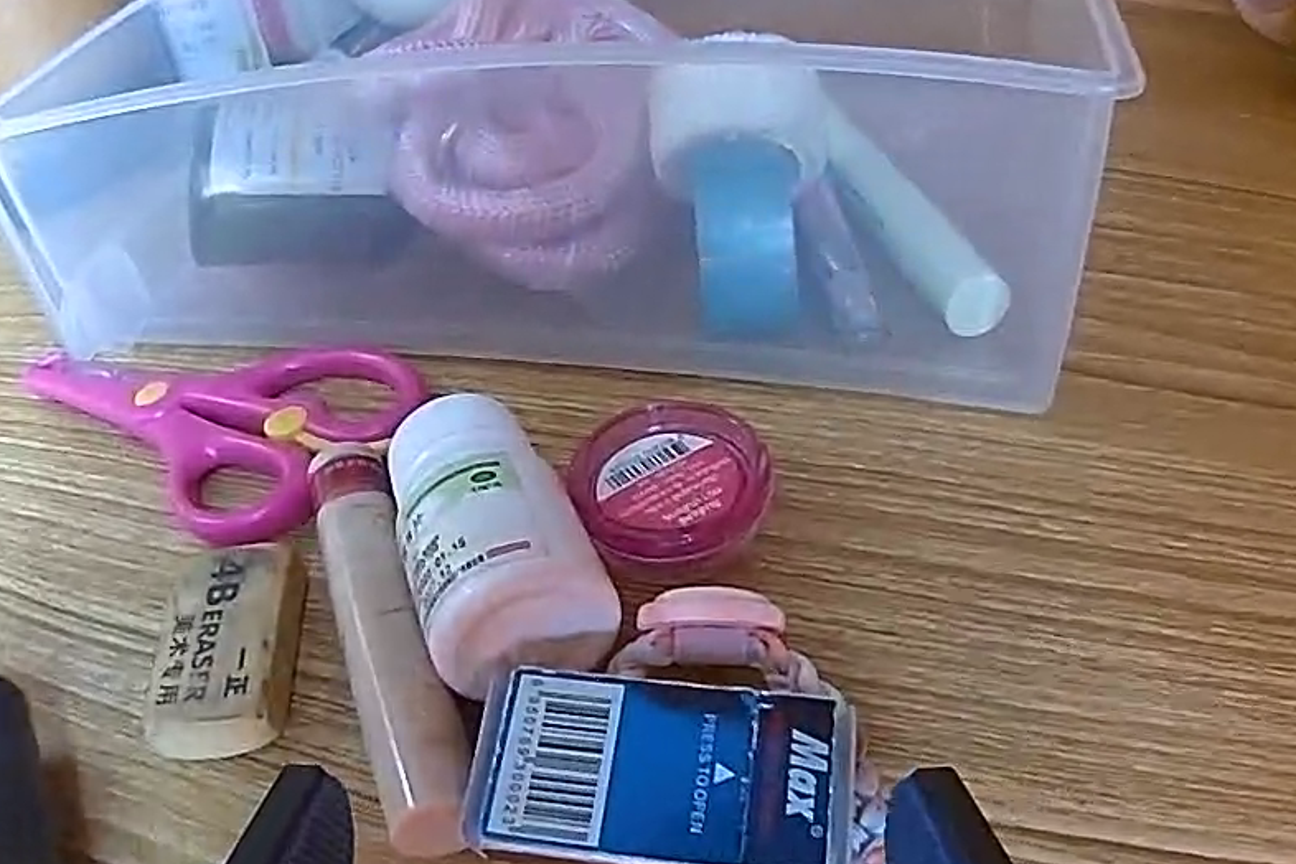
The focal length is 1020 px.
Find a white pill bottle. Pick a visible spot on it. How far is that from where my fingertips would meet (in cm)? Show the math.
Where the fingertips would meet: pixel (622, 817), depth: about 12.9 cm
White pill bottle: pixel (493, 540), depth: about 14.9 cm
Ahead = object depth - fingertip depth = 14.9 - 12.9 = 2.0 cm
Right of the fingertips: about -1.9 cm
Down from the fingertips: about -3.6 cm
Total distance = sqrt(ahead^2 + right^2 + down^2) = sqrt(2.0^2 + (-1.9)^2 + (-3.6)^2) = 4.5 cm
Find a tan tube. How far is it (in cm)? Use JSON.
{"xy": [386, 696], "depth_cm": 14.8}
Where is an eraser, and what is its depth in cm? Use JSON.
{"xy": [221, 655], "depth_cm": 16.3}
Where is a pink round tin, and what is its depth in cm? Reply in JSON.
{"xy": [675, 490], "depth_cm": 17.5}
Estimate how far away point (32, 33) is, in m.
0.29
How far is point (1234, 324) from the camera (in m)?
0.20
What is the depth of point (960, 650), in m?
0.16
